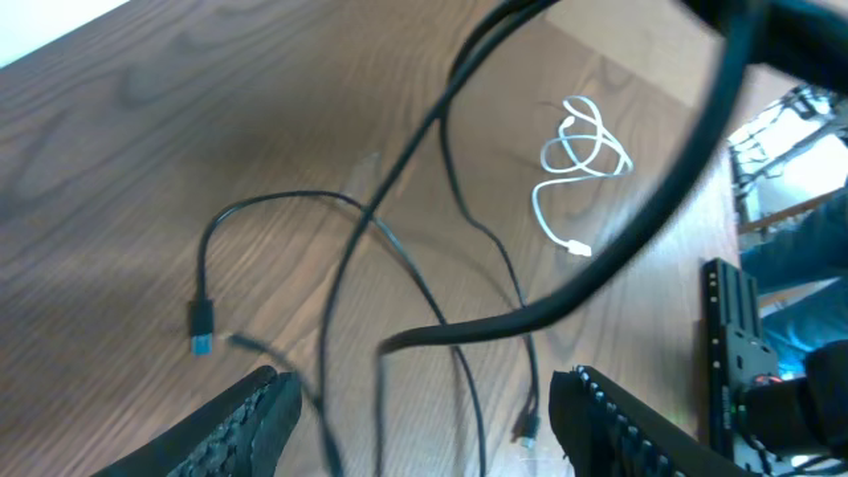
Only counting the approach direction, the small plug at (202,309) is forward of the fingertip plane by 19.4 centimetres.
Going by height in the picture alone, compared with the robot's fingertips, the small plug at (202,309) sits higher.
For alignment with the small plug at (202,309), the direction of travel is left.
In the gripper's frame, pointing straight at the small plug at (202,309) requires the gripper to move down.
